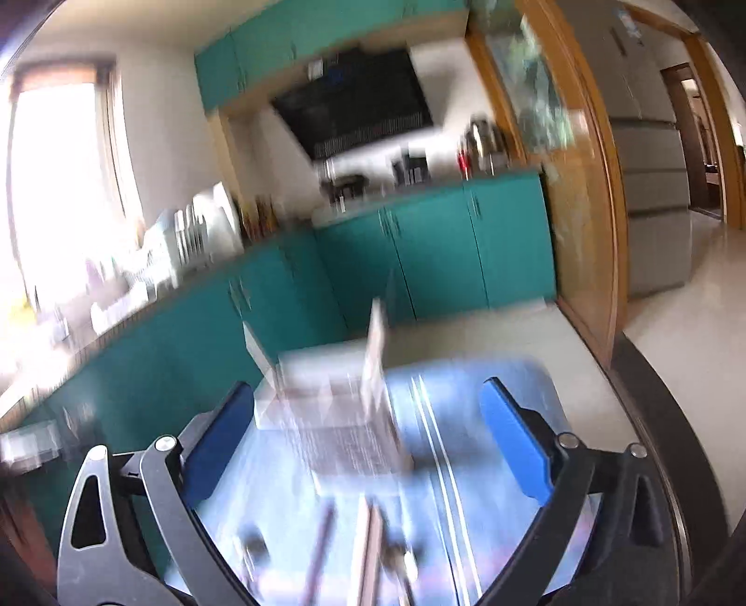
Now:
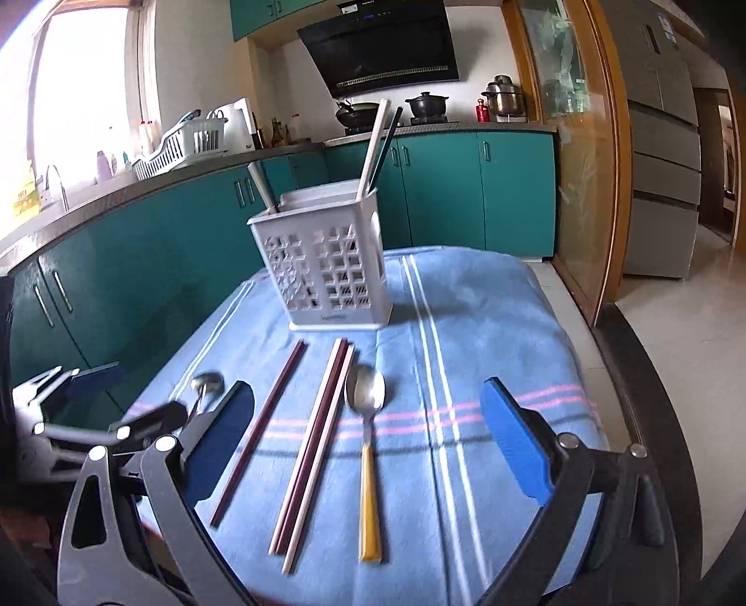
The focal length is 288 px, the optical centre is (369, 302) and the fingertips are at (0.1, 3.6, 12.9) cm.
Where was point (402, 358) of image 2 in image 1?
[426, 519]
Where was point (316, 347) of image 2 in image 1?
[345, 513]
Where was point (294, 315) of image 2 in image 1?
[318, 479]
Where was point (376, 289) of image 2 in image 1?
[394, 457]
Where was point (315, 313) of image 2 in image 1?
[338, 475]
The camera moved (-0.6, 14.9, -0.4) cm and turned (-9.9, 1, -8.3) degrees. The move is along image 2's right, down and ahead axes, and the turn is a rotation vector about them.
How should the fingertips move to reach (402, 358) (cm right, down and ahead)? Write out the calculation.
Match in image 1: (426, 519)
Lens distortion: too large to triangulate
Depth ≈ 29.7 cm
Right of the camera = (x - centre x) × depth / focal length = (402 - 369) × 29.7 / 288 = 3.4 cm
Down from the camera = (y - centre y) × depth / focal length = (358 - 302) × 29.7 / 288 = 5.8 cm
Offset = (right, down, depth) - fingertips = (3.4, 5.8, 29.7) - (0.1, 3.6, 12.9) = (3.3, 2.2, 16.8) cm
Would closing now pinch that exact spot? no
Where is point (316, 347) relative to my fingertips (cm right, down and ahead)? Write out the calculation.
Match in image 1: (345, 513)
Lens distortion: too large to triangulate
Depth ≈ 34.0 cm
Right of the camera ≈ -6.4 cm
Down from the camera ≈ 5.4 cm
Offset = (right, down, depth) - fingertips = (-6.4, 5.4, 34.0) - (0.1, 3.6, 12.9) = (-6.5, 1.8, 21.1) cm
Would closing now pinch that exact spot? no
